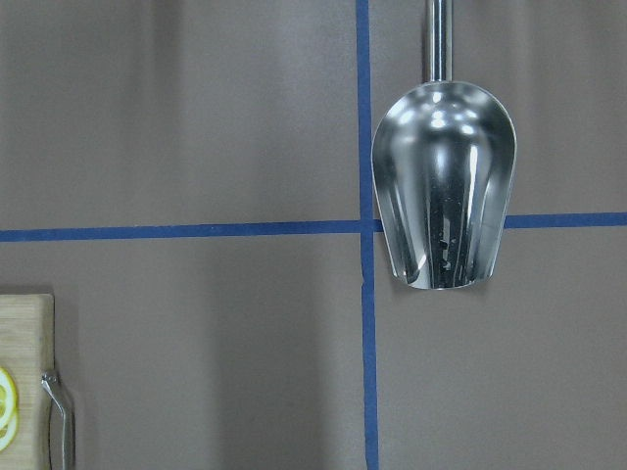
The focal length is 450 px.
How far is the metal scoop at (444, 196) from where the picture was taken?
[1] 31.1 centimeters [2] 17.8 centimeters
1
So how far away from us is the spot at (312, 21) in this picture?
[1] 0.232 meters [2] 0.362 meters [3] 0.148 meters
2
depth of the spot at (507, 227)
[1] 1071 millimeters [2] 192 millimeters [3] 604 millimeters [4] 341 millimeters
4
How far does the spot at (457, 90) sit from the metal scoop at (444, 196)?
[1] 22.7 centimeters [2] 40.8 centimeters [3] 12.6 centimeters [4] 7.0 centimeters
4
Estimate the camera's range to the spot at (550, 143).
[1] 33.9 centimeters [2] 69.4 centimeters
1
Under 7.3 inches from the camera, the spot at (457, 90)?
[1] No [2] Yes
1
